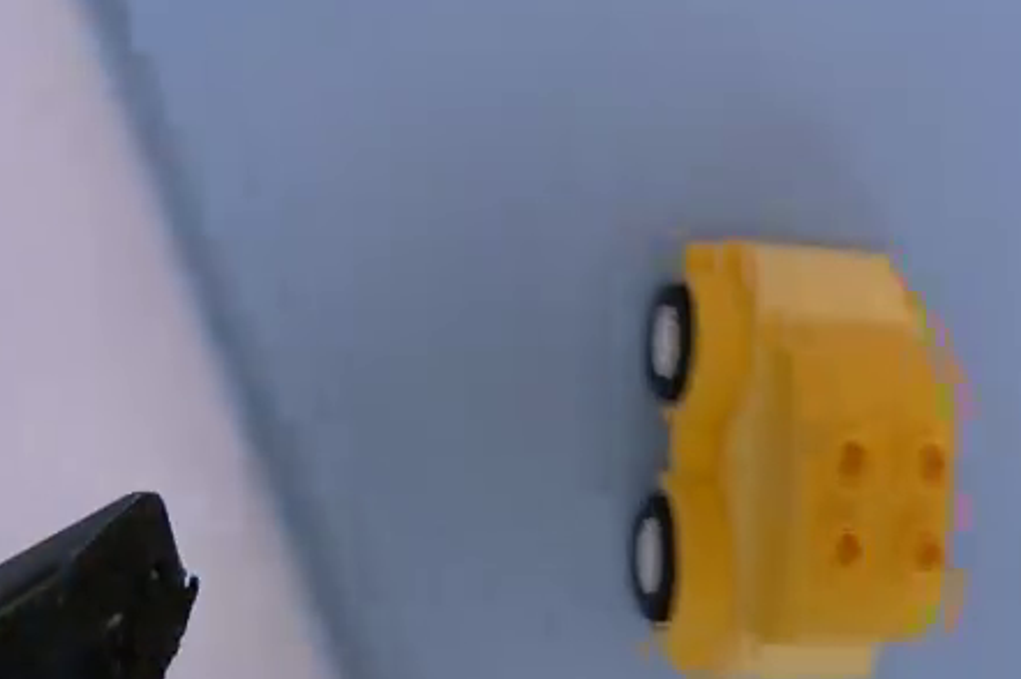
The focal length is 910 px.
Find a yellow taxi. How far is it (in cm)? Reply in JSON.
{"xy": [798, 486], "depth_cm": 17.0}
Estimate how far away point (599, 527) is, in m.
0.215
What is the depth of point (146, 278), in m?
0.197
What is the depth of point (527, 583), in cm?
21.0
